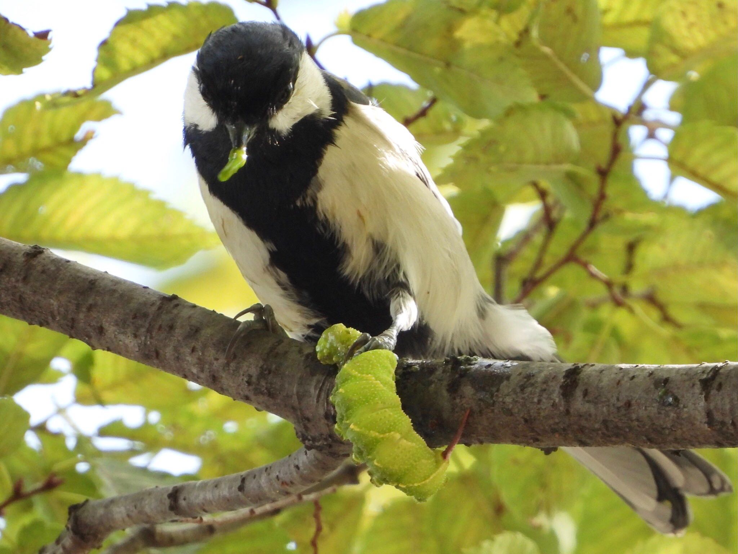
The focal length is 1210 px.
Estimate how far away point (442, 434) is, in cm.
19.7
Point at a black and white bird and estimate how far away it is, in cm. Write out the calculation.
Position in the image: (368, 233)
Edges: (195, 70), (685, 524)
Apparent size = √((685 - 195)² + (524 - 70)²) = 668 px
Actual size ≈ 14.1 cm
Depth = focal length · actual size / apparent size = 1210 · 14.1 / 668 = 25.5 cm
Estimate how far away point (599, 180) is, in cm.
26.8
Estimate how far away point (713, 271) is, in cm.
27.0
